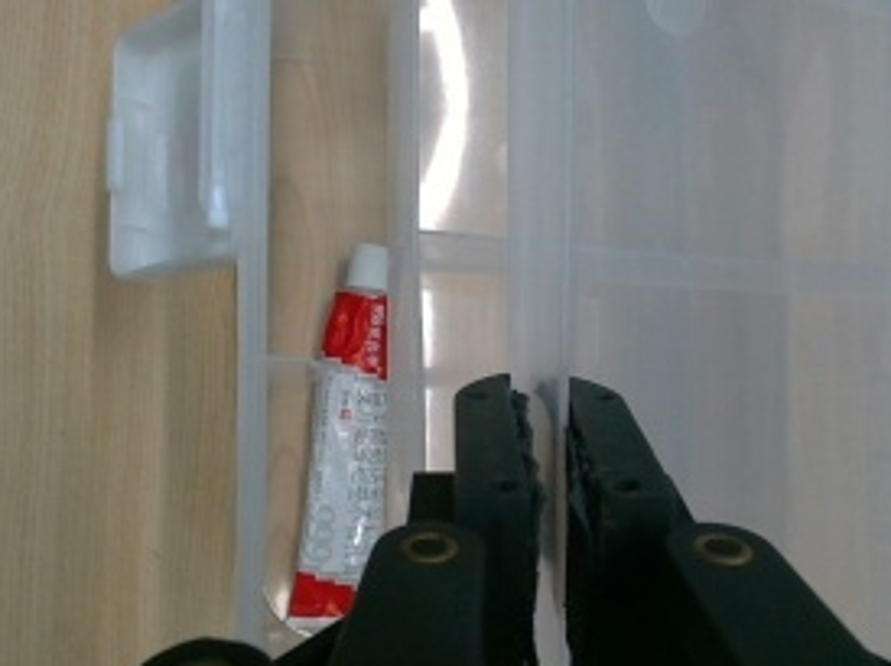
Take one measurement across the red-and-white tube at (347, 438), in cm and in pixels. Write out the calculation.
True size ≈ 2.4 cm
Edge pixels: (314, 434), (385, 443)
Apparent size = √((385 − 314)² + (443 − 434)²) = 72 px
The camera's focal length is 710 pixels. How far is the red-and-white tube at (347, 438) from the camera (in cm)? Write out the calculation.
Distance = focal length × true size ÷ apparent size = 710 × 2.4 ÷ 72 = 23.7 cm
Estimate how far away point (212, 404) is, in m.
0.244
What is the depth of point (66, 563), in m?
0.227
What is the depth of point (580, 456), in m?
0.092
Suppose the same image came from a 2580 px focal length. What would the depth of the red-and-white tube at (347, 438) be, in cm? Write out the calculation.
Distance = focal length × true size ÷ apparent size = 2580 × 2.4 ÷ 72 = 86.0 cm
